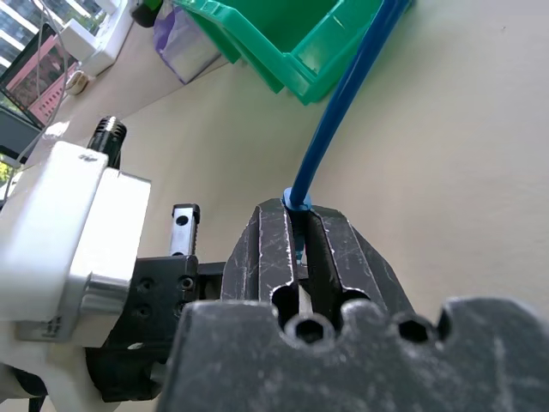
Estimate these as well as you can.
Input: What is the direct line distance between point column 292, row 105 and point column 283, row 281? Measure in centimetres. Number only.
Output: 19.7
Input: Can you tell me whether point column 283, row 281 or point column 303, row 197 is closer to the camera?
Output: point column 283, row 281
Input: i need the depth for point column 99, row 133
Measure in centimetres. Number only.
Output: 12.5
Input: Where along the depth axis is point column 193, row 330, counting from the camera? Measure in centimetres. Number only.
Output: 4.9
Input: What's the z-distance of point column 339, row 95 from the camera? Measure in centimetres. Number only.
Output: 7.8
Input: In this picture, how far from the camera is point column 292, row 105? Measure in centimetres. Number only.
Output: 24.1
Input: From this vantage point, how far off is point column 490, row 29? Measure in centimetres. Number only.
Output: 17.2
